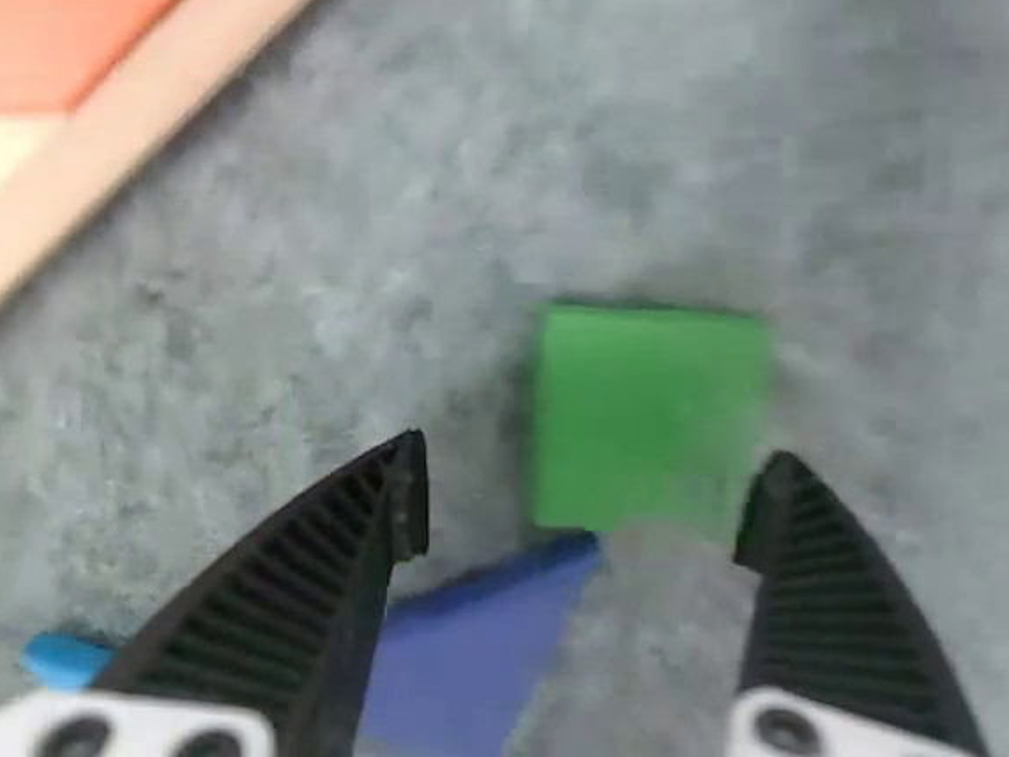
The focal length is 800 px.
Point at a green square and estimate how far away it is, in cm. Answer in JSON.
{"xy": [651, 395], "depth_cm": 12.9}
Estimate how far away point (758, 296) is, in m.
0.135
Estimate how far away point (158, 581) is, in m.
0.136
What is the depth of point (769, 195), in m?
0.130
